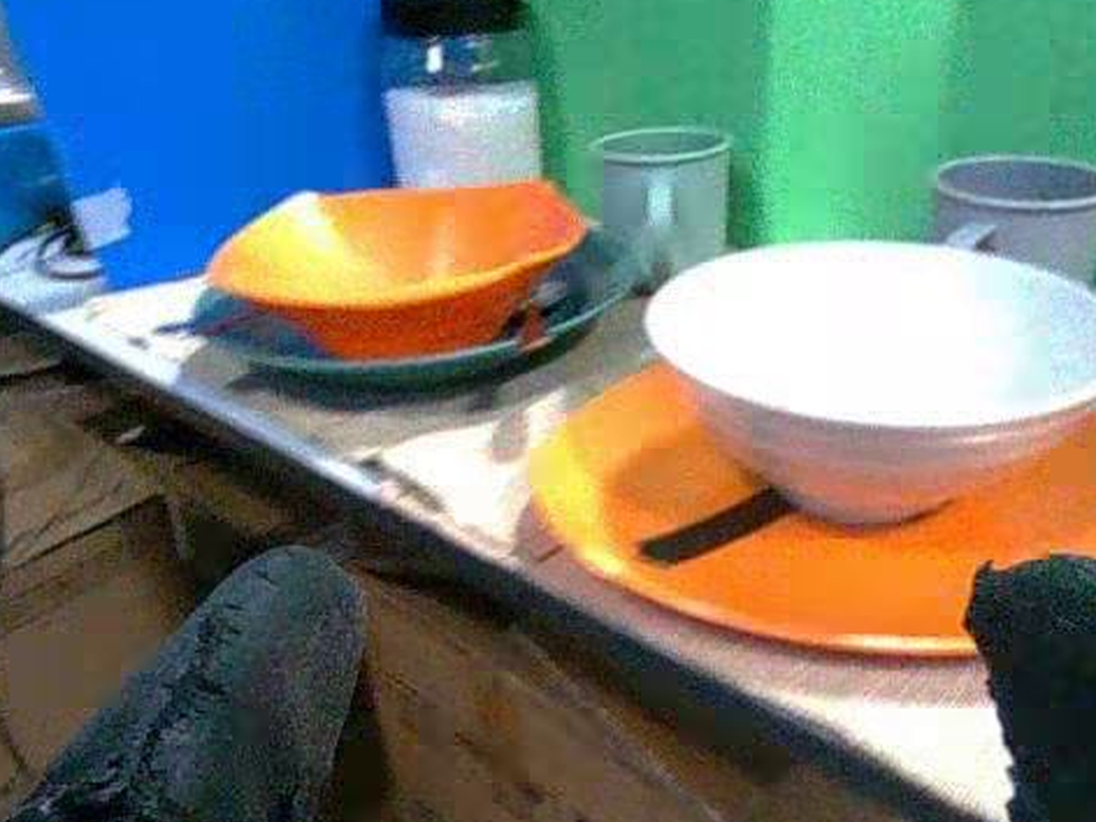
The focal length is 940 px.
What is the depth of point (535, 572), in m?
0.328
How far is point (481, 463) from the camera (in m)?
0.393
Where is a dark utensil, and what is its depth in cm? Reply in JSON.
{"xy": [714, 532], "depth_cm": 33.3}
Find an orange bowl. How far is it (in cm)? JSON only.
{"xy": [384, 272], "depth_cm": 53.4}
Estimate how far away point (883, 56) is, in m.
0.506
